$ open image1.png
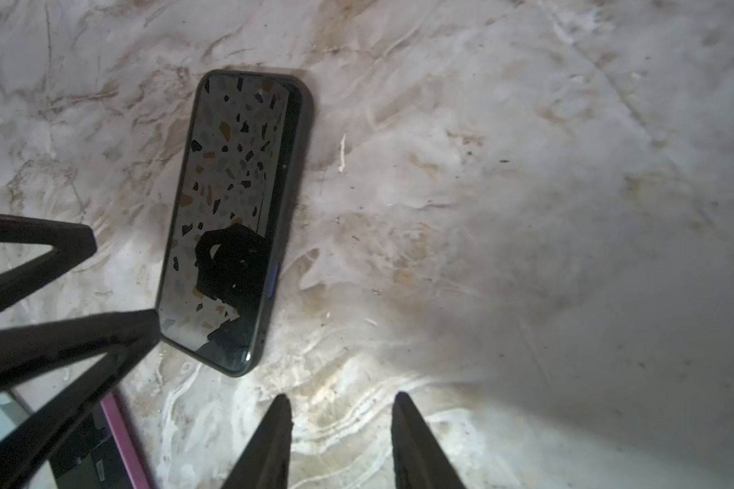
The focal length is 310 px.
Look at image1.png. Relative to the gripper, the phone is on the left.
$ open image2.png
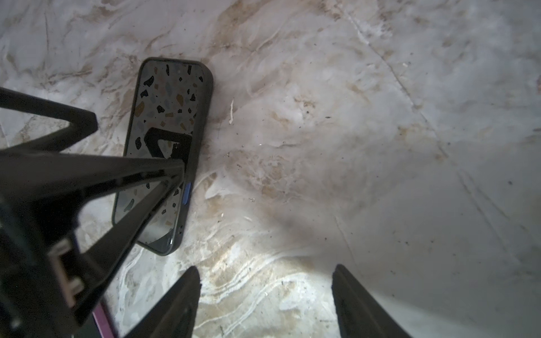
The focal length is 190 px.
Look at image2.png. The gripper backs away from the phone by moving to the right.
